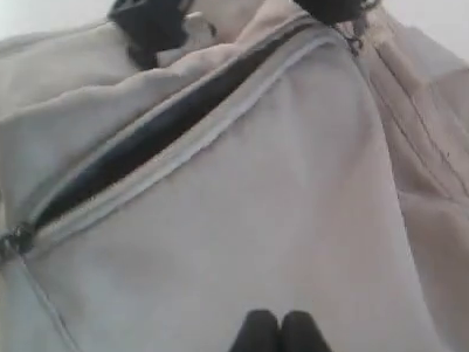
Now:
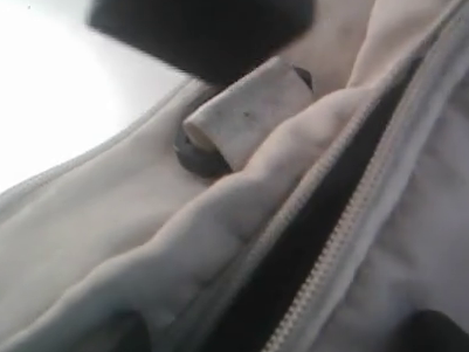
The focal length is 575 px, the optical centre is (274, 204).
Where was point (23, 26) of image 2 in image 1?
out of view
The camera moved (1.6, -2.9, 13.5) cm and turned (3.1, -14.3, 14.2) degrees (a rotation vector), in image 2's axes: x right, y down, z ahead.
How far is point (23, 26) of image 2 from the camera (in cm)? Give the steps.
Same point in image 1: out of view, so can't triangulate
Depth by eye ≈ 52.1 cm
